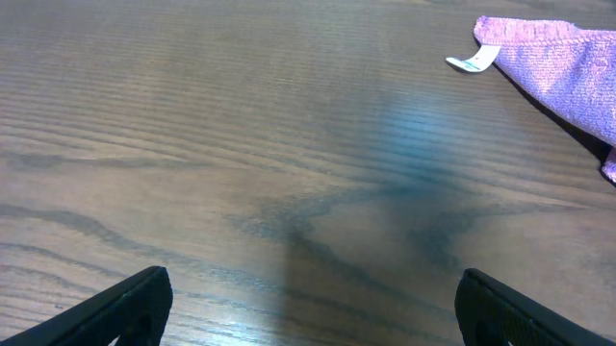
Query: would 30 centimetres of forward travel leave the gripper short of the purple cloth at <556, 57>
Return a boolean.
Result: False
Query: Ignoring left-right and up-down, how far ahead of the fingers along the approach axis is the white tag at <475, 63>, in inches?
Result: 7.3 inches or so.
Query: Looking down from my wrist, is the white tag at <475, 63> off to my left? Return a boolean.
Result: False
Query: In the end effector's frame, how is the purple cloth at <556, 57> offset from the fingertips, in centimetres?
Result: It's 18.0 centimetres right, 4.9 centimetres up and 17.0 centimetres forward.
